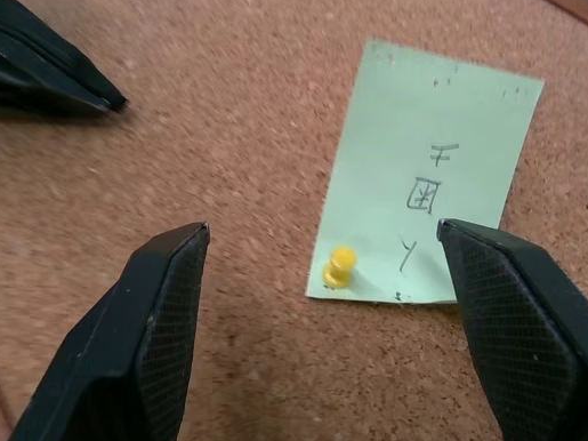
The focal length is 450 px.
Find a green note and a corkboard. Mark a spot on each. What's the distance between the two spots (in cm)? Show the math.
Green note: at (436, 126), depth ≈ 12.2 cm
Corkboard: at (231, 29), depth ≈ 17.8 cm
Offset in the image plane ≈ 7.9 cm
Depth offset = 17.8 − 12.2 = 5.6 cm
Distance = √(offset in the image plane² + depth offset²) = √(7.9² + 5.6²) = 9.7 cm
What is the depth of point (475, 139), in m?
0.12
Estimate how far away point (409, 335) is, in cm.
11.7
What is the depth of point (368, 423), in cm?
10.5
